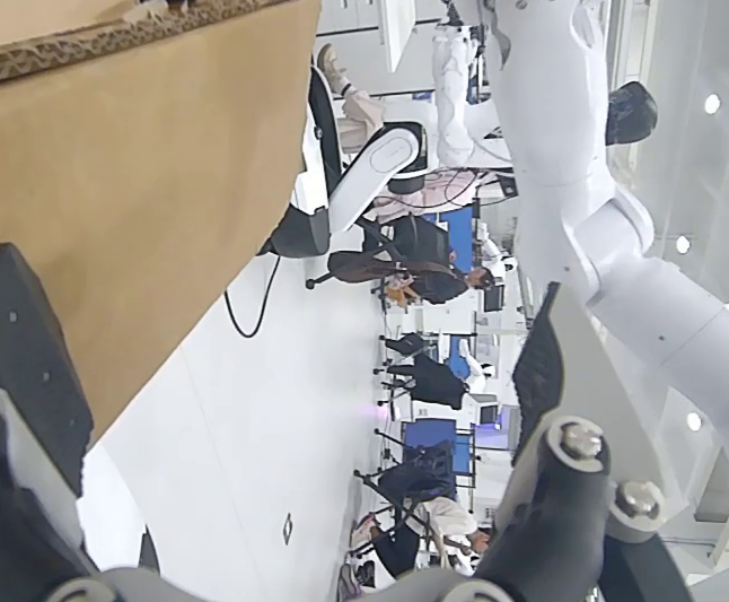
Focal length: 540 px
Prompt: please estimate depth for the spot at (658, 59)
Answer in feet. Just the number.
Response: 21.7

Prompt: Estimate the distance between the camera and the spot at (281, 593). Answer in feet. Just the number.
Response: 9.9

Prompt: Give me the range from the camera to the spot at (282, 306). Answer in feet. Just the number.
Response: 9.4

